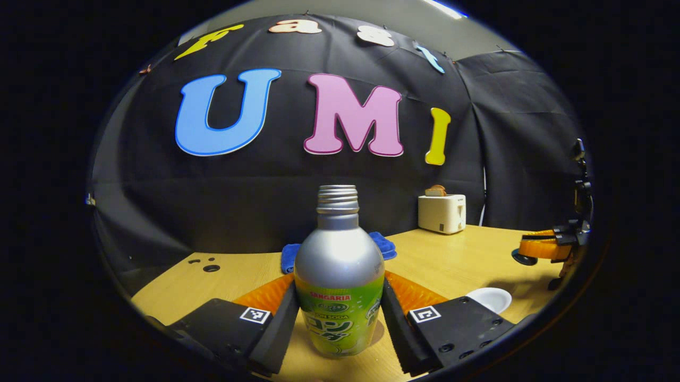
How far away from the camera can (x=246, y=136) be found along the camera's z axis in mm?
357

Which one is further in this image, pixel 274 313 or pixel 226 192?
pixel 226 192

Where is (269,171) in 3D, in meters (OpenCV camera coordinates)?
(-0.171, -0.060, 0.384)

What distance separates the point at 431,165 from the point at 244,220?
625 millimetres

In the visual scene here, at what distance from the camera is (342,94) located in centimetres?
43.2

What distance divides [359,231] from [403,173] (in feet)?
1.479

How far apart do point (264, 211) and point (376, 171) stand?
32.8 centimetres

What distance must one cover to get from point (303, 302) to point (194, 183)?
1.391 feet

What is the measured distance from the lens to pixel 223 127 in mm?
332

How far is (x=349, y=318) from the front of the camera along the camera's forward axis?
90mm

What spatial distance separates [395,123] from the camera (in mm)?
491

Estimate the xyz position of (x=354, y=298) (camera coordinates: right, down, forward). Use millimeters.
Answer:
(9, 77, 89)

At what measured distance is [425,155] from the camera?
21.11 inches

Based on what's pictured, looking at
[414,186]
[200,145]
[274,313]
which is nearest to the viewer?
[274,313]

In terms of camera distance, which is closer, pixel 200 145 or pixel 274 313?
pixel 274 313

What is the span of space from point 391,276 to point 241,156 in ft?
1.359

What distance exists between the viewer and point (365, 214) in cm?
46.2

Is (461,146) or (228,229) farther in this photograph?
(461,146)

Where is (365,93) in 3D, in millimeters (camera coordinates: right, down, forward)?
(83, -368, 456)

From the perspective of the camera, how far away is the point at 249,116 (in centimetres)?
35.7

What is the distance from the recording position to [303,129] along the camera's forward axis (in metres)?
0.407

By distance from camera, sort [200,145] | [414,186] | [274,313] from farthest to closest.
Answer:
1. [414,186]
2. [200,145]
3. [274,313]

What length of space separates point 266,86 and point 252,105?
3.23 inches
